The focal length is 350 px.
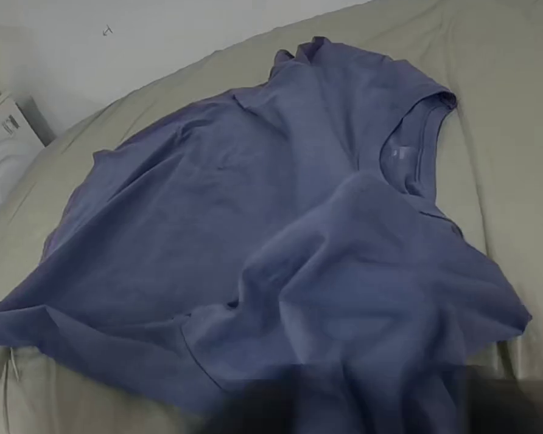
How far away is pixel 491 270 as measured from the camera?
0.439ft

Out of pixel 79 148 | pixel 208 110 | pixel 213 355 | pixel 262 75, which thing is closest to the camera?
pixel 213 355

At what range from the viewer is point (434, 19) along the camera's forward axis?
1.646 ft

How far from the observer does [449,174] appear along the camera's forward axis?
24.2cm

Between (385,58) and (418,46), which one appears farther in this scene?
(418,46)

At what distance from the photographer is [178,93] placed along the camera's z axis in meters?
0.79

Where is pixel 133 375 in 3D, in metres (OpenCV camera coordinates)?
(-0.092, 0.095, 0.197)

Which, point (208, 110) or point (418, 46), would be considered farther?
point (208, 110)

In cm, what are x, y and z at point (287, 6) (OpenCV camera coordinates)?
(1.1, -68.2, 100.9)

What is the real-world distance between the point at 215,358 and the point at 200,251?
143mm

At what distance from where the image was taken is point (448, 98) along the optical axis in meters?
0.30

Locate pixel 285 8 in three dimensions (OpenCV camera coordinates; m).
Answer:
(0.006, -0.678, 1.015)

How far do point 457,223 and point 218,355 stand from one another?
173mm

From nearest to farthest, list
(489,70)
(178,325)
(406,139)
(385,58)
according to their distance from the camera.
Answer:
(178,325), (406,139), (489,70), (385,58)

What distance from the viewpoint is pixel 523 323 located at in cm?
12.9

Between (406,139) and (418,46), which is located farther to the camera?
(418,46)

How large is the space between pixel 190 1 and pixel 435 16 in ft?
2.90

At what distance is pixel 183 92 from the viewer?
2.568ft

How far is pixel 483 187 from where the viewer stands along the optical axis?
0.22 metres

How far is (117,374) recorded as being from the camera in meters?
0.20

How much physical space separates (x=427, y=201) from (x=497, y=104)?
15.4cm

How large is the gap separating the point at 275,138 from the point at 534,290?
0.984ft

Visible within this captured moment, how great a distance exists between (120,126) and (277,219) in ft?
2.37
